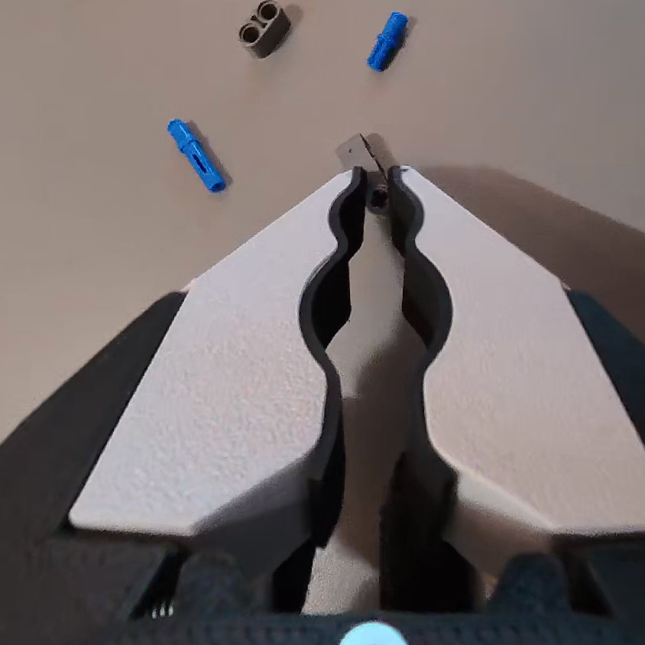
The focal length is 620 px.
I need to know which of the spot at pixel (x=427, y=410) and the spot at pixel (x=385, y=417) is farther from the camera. The spot at pixel (x=385, y=417), I'd say.
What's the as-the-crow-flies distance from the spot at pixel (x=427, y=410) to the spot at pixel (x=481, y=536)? 1.5 cm
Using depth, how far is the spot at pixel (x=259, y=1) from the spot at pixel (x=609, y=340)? Just about 14.2 cm.
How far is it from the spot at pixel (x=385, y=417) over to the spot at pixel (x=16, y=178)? Around 13.1 cm.
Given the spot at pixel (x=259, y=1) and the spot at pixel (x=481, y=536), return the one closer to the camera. The spot at pixel (x=481, y=536), it seems.
